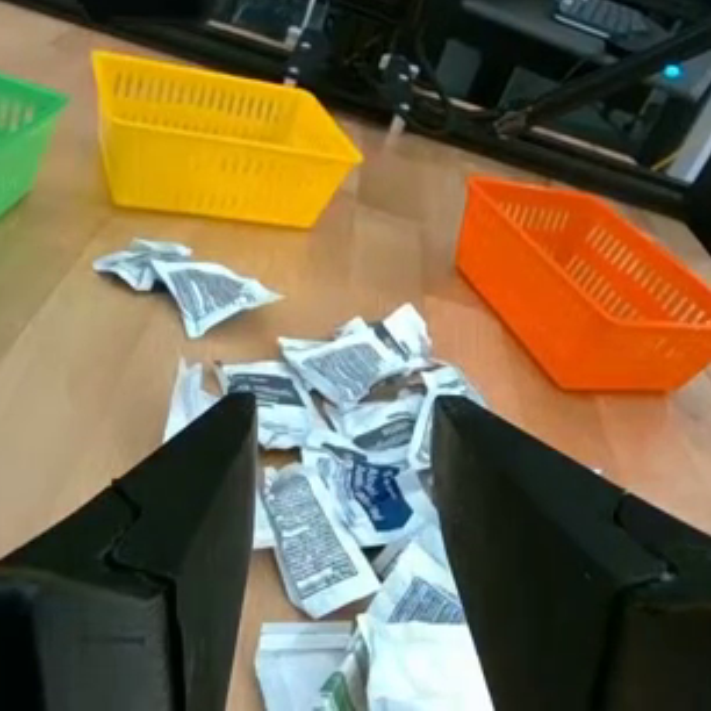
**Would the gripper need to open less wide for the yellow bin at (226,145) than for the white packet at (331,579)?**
No.

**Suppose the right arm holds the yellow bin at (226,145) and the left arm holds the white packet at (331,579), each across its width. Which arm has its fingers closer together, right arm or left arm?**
Left arm.

